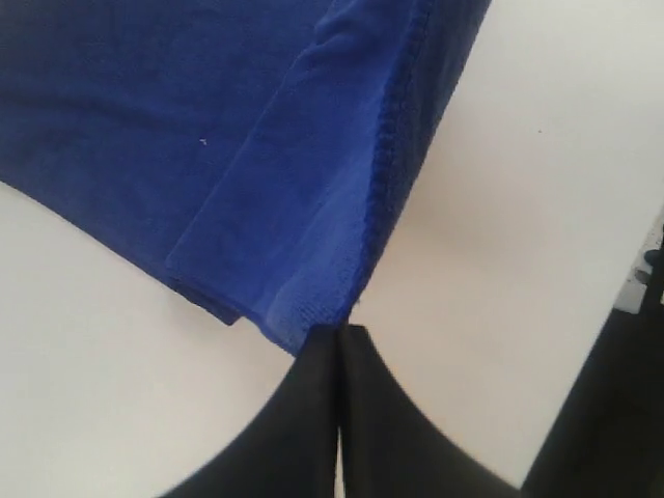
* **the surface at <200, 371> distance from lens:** 35.9 cm.
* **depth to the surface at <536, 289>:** 38.4 cm.
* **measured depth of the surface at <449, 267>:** 38.4 cm.
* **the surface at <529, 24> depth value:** 42.6 cm.
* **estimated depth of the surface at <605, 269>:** 38.9 cm.
